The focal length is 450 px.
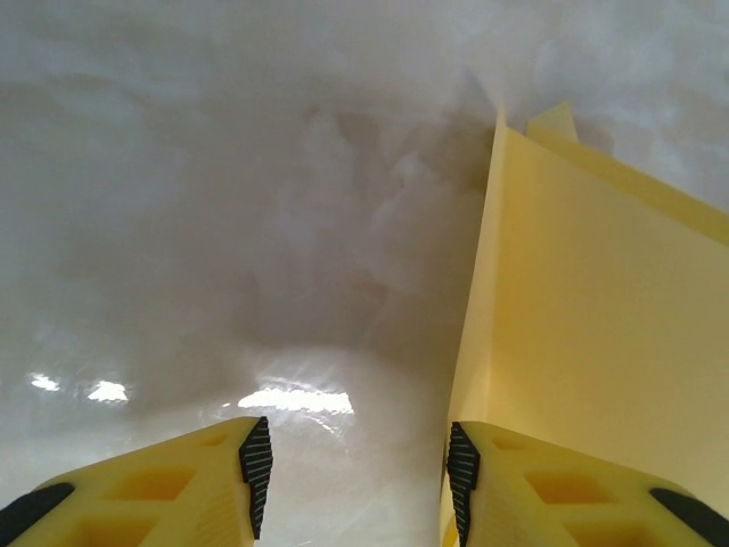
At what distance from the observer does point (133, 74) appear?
0.273 feet

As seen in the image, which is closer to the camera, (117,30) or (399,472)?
(117,30)

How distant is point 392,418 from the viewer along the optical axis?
0.12 m

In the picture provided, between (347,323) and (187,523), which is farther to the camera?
(347,323)

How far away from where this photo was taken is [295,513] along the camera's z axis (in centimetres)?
12.0

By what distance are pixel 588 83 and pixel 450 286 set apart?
61mm

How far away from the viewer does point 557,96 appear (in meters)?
0.11

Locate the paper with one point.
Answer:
[604, 309]

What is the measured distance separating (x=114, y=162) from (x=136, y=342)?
0.124 feet

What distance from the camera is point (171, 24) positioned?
83 millimetres

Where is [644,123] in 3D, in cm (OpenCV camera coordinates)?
(7.7, -4.1, 11.9)

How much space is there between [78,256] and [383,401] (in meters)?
0.08

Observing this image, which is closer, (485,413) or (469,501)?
(469,501)

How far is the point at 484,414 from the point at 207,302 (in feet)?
0.28

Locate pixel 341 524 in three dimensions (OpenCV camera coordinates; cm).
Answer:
(-0.4, 7.0, 12.6)

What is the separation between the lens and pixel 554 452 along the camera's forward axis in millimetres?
75

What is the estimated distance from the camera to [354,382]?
11.5 centimetres

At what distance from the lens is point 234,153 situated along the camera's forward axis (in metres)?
0.09
